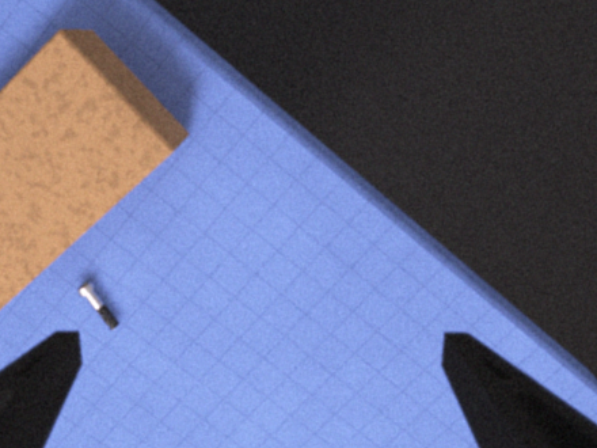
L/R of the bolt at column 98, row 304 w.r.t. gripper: Left.
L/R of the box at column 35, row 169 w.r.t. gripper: Left.
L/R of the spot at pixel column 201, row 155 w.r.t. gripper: Left.
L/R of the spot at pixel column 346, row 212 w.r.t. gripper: Right.
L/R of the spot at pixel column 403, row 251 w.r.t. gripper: Right.
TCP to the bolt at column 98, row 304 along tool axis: 7.6 centimeters.
